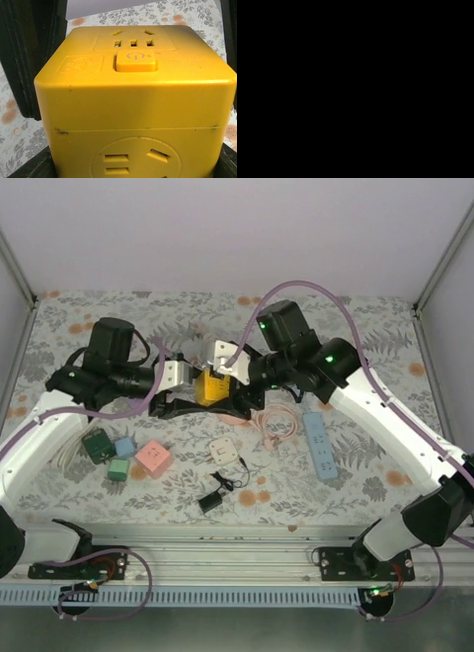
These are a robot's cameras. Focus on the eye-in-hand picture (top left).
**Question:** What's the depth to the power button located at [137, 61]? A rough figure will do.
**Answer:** 6 centimeters

